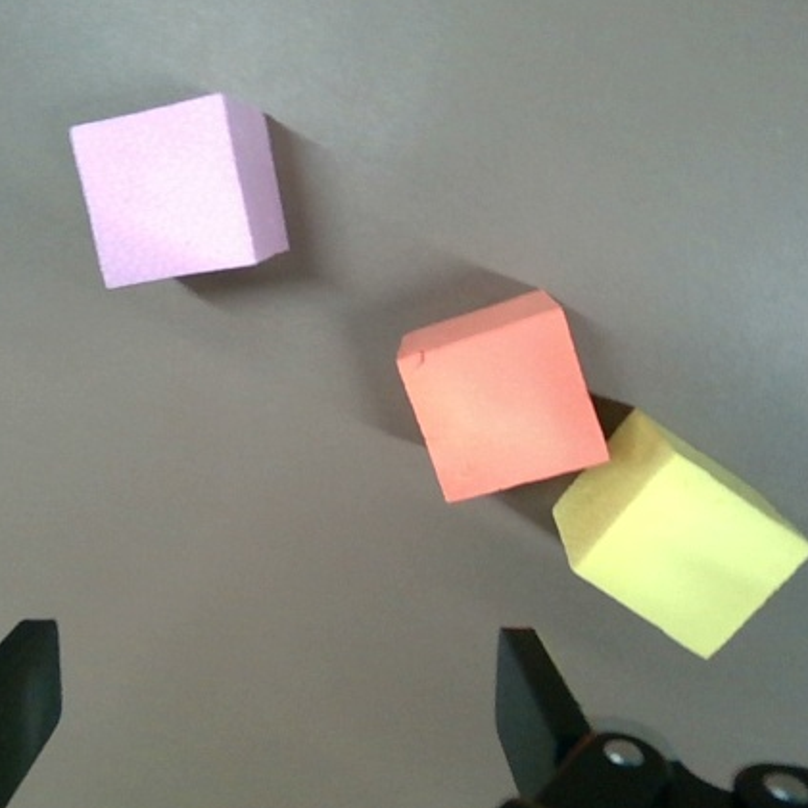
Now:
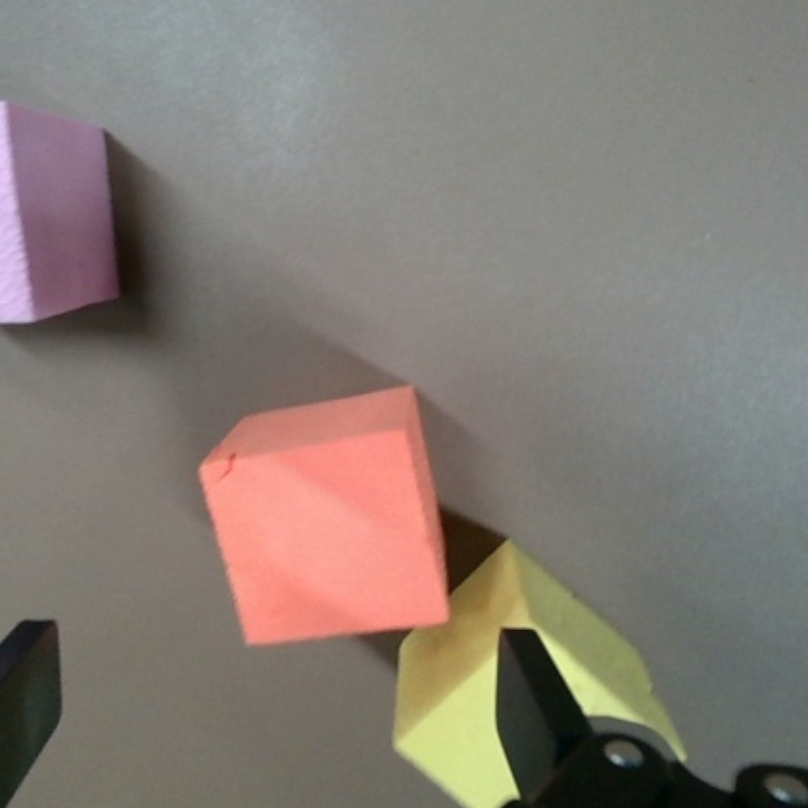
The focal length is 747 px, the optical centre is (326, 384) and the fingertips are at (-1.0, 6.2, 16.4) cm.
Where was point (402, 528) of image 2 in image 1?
[565, 390]
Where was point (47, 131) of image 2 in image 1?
[241, 115]
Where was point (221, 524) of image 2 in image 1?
[418, 407]
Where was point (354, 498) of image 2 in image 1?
[524, 370]
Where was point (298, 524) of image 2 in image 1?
[481, 398]
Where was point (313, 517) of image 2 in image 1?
[492, 390]
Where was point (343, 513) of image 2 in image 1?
[517, 384]
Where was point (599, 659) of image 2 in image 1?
[730, 486]
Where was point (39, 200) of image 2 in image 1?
[245, 169]
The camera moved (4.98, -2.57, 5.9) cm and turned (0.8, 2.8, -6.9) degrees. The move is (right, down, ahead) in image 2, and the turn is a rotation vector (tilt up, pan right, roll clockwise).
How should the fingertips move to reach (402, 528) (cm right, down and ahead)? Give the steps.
Match in image 1: (565, 390)
Lens distortion: small
Corrected for the turn = (565, 390) rotated by (-0.8, -2.8, 6.9) degrees = (523, 426)
Parallax in x = 523 − 402 = 121 px
Pixels from centre = 523 − 326 = 197 px
Depth = (focal length × move right − pixels from centre × move ahead) ÷ parallax = (747 × 4.98 − 197 × 5.9) ÷ 121 = (3720.06 − 1162.3) ÷ 121 = 2557.76 ÷ 121 = 21.1 cm
Right of the camera = (x − centre x) × depth ÷ focal length = (402 − 326) × 21.1 ÷ 747 = 2.1 cm
Down from the camera = (y − centre y) × depth ÷ focal length = (528 − 384) × 21.1 ÷ 747 = 4.1 cm
From the fingertips = (right, down, depth) − fingertips = (2.1, 4.1, 21.1) − (-1.0, 6.2, 16.4) = (3.1, -2.1, 4.7) cm
Is that point where the fingertips would close? no
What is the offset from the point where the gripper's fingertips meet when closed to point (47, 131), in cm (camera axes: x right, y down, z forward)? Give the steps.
Match in image 1: (241, 115)
Lens distortion: small
Corrected for the turn = (241, 115) rotated by (-0.8, -2.8, 6.9) degrees = (237, 115)
Parallax in x = 237 − 47 = 190 px
Pixels from centre = 237 − 326 = -89 px
Depth = (focal length × move right − pixels from centre × move ahead) ÷ parallax = (747 × 4.98 − (-89) × 5.9) ÷ 190 = (3720.06 − (-525.1)) ÷ 190 = 4245.16 ÷ 190 = 22.3 cm
Right of the camera = (x − centre x) × depth ÷ focal length = (47 − 326) × 22.3 ÷ 747 = -8.3 cm
Down from the camera = (y − centre y) × depth ÷ focal length = (131 − 384) × 22.3 ÷ 747 = -7.6 cm
From the fingertips = (right, down, depth) − fingertips = (-8.3, -7.6, 22.3) − (-1.0, 6.2, 16.4) = (-7.3, -13.8, 5.9) cm
Is that point where the fingertips would close? no
